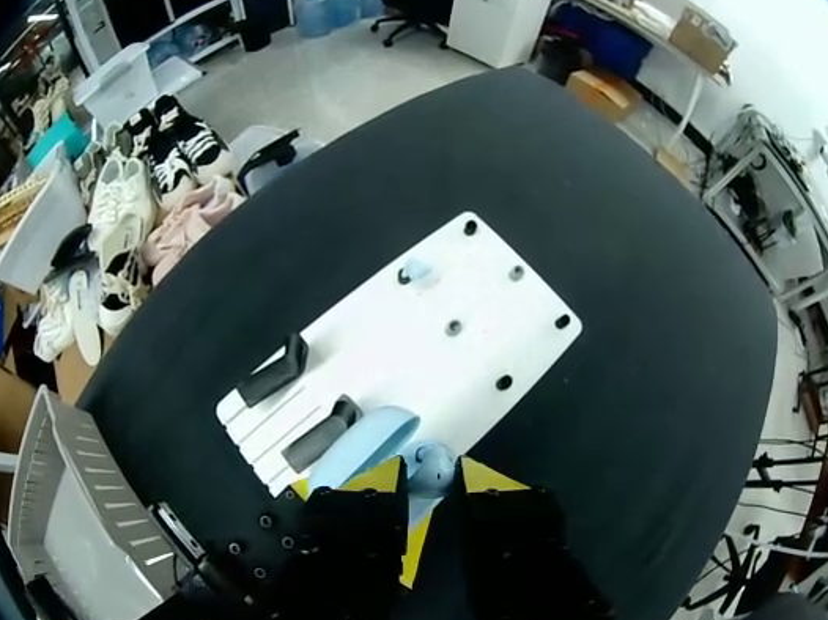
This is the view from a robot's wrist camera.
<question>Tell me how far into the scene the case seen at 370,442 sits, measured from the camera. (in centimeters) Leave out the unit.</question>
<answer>9.8</answer>
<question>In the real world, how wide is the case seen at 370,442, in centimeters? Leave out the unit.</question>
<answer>1.5</answer>
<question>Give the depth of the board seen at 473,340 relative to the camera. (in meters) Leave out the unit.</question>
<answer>0.274</answer>
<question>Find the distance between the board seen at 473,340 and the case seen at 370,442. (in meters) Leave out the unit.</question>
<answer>0.187</answer>
